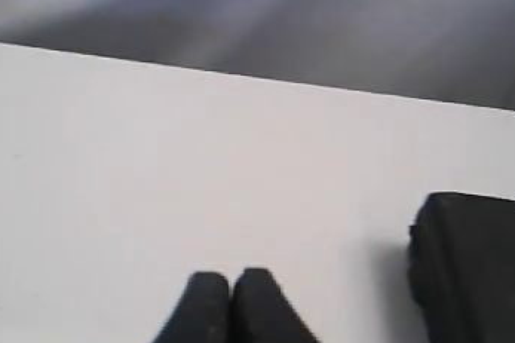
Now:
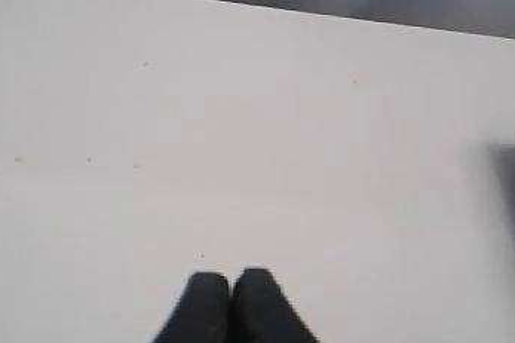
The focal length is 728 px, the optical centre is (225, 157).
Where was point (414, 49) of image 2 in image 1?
[301, 117]
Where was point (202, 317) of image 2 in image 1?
on the gripper
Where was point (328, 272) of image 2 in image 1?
out of view
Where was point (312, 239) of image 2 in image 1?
out of view
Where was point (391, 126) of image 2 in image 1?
[273, 228]
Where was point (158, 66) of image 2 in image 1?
[29, 160]
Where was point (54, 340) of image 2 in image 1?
out of view
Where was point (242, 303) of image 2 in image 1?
on the gripper
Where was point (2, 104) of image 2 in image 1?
out of view
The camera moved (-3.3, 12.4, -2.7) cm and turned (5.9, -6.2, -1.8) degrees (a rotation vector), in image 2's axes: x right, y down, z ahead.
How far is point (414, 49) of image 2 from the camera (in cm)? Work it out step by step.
Match in image 1: (301, 117)
Lens distortion: small
With the camera's turn undone = (301, 117) rotated by (-5.9, 6.2, 1.8) degrees = (382, 196)
Disparity in y = 196 - 49 = 147 px
Pixels from centre = 196 - 157 = 39 px
Depth = (focal length * move down - pixels from centre * move ahead) / disparity = (728 * 12.4 - 39 * (-2.7)) / 147 = (9027.2 - (-105.3)) / 147 = 9132.5 / 147 = 62.1 cm
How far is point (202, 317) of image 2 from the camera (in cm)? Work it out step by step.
Match in image 1: it moves with the camera, so can't triangulate
Estimated depth ~ 9.7 cm
